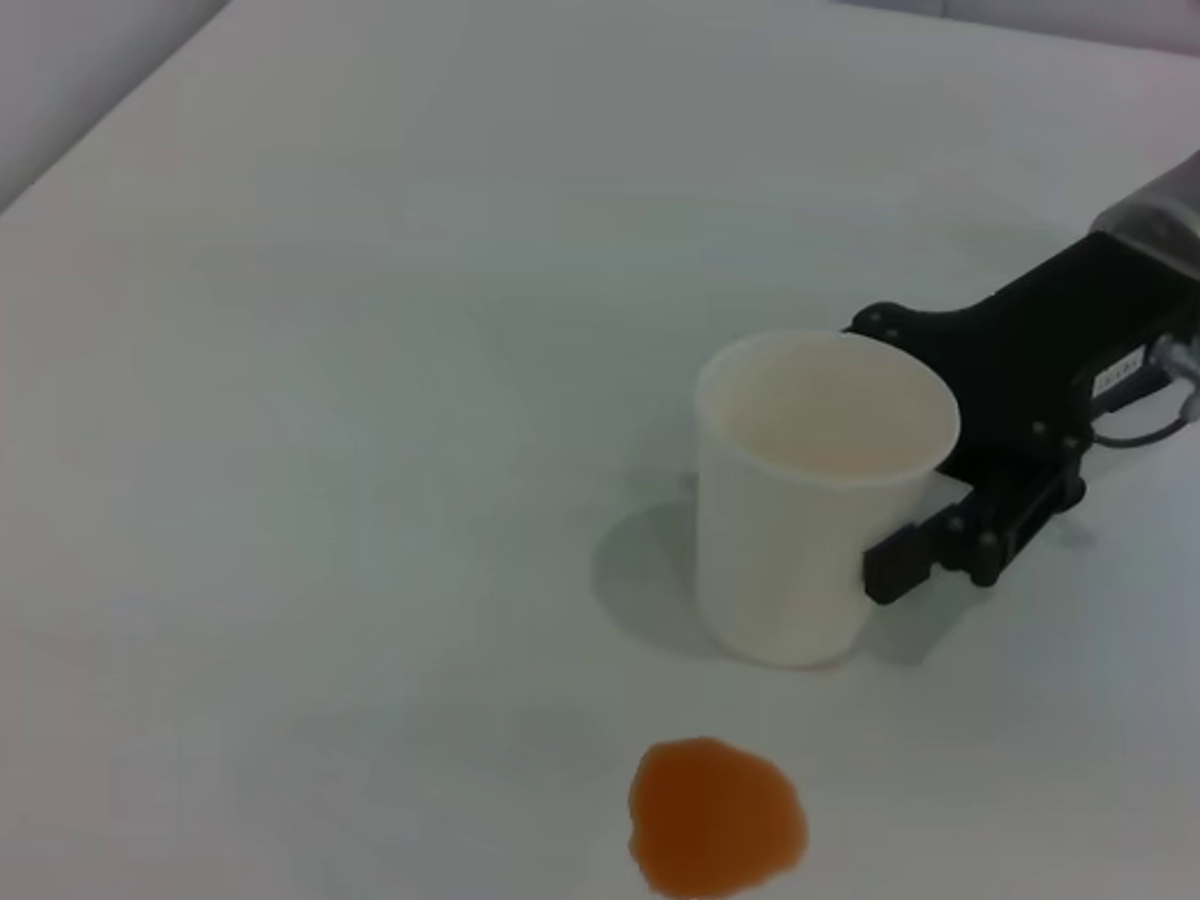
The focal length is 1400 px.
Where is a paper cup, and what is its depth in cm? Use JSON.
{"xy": [818, 495], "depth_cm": 37.4}
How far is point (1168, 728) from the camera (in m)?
0.422
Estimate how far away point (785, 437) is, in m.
0.415
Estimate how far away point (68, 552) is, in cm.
44.0
